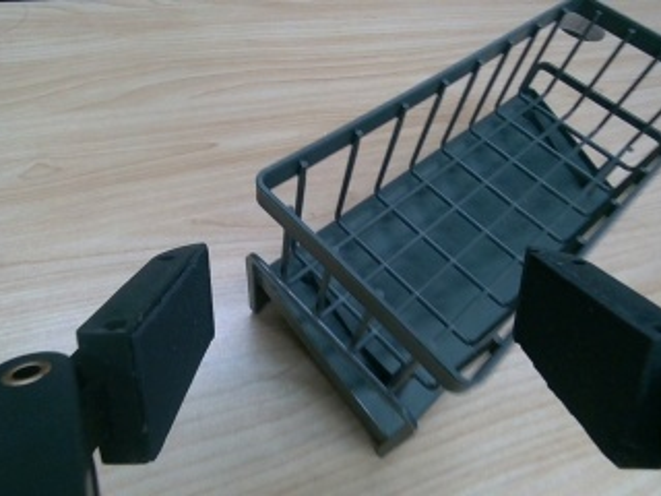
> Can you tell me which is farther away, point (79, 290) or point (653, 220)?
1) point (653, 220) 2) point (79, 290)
1
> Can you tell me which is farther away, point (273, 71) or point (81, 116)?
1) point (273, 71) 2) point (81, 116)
1
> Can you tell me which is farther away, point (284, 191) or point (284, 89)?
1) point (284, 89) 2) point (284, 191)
1
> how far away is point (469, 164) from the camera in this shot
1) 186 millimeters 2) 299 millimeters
2
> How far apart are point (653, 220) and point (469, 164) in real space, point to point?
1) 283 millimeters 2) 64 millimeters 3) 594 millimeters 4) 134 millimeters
4
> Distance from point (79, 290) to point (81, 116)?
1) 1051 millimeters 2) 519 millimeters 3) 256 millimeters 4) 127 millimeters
4
